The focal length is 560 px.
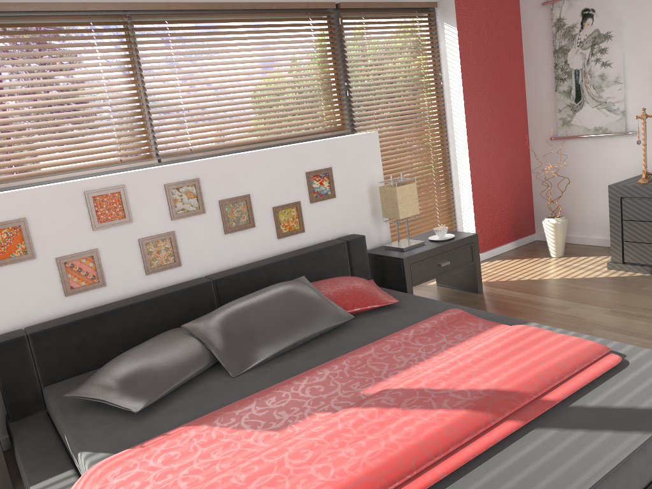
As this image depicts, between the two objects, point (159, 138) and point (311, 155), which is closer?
point (159, 138)

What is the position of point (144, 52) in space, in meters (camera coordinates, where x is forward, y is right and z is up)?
(3.26, -1.05, 1.11)

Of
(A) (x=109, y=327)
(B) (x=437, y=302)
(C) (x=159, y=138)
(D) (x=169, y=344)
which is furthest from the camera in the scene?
(C) (x=159, y=138)

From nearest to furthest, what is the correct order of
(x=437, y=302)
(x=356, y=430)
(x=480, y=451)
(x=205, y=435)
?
(x=480, y=451) < (x=356, y=430) < (x=205, y=435) < (x=437, y=302)

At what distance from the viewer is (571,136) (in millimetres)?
4622

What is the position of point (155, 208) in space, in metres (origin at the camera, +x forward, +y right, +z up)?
(3.03, -0.92, 0.19)

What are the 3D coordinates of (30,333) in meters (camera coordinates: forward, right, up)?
(2.57, -1.34, -0.41)

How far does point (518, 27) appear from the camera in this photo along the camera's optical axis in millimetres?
4765

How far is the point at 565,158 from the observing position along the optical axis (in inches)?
187

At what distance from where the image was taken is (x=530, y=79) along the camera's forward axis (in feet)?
15.9

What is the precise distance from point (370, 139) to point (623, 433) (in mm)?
2599

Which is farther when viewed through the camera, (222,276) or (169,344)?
(222,276)

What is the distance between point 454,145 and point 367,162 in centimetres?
115

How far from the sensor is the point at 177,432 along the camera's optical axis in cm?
194

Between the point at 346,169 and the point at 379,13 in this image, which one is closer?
the point at 346,169

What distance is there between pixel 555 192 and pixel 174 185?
335cm

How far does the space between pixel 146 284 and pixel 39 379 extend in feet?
2.27

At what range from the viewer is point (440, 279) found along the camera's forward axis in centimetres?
422

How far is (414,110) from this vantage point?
4.42m

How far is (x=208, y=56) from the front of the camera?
343 centimetres

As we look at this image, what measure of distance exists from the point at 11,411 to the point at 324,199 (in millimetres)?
2069

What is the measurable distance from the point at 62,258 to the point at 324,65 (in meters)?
2.16

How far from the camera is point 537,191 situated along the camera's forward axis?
5.03 m
